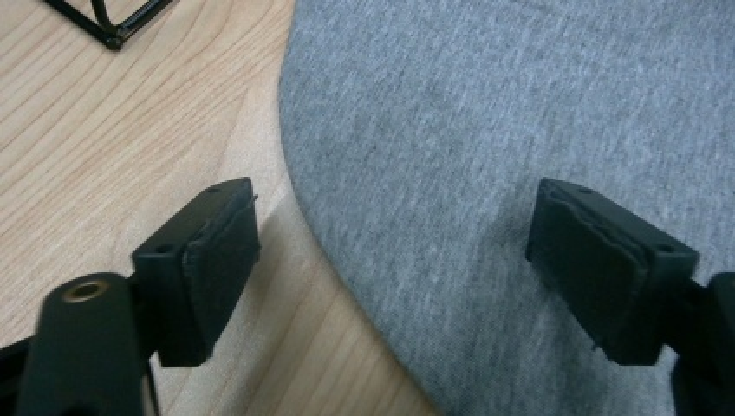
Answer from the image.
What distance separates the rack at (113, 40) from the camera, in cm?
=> 11.9cm
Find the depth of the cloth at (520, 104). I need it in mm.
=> 100mm
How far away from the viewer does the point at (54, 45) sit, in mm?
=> 121mm
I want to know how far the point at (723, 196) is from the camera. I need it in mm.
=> 96mm
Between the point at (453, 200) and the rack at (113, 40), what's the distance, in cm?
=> 11.7cm
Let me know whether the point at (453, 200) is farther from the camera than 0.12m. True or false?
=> false
